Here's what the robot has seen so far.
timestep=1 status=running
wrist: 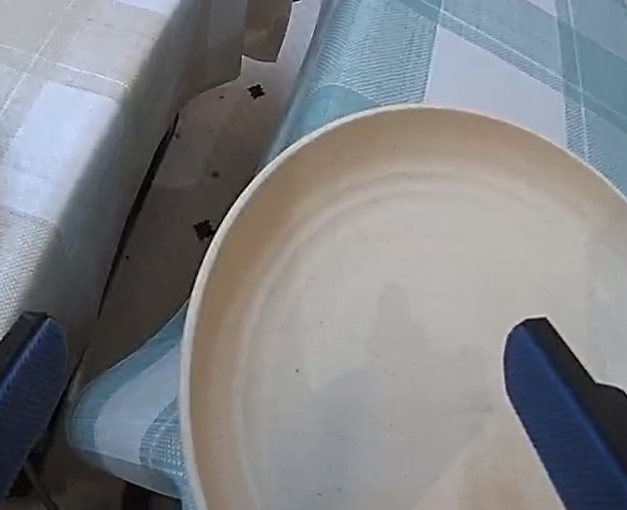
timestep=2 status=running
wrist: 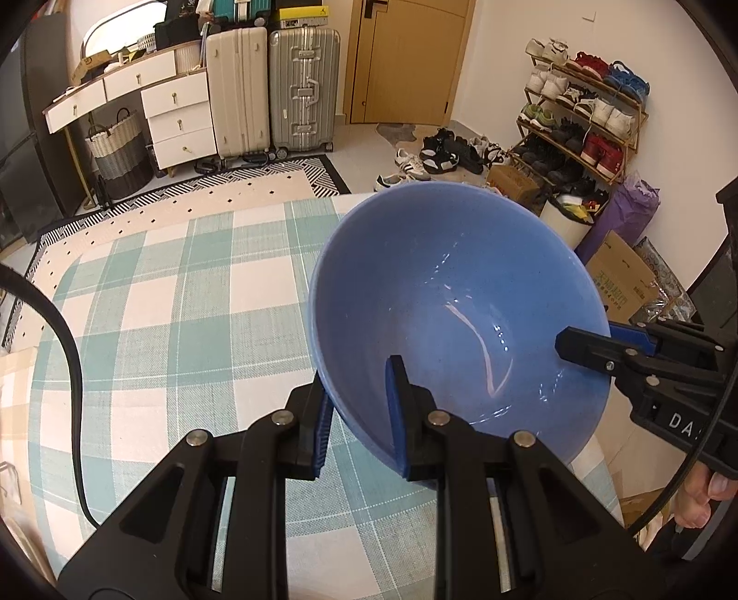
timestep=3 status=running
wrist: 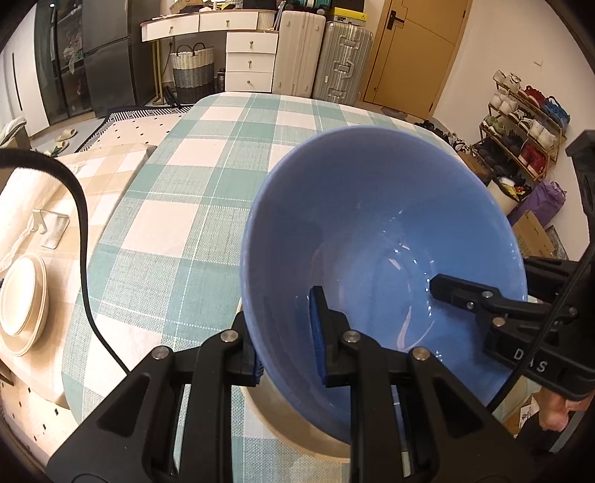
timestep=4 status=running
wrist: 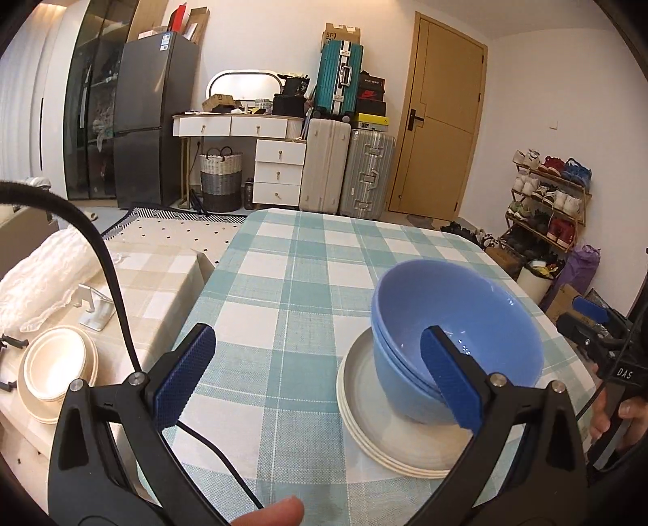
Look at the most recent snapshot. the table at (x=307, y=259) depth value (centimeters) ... 56
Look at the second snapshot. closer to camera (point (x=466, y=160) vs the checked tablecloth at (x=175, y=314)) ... checked tablecloth at (x=175, y=314)
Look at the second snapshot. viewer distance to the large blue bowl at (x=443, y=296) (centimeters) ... 21
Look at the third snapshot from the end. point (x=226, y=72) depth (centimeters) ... 124
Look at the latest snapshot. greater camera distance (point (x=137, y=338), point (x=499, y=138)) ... point (x=499, y=138)
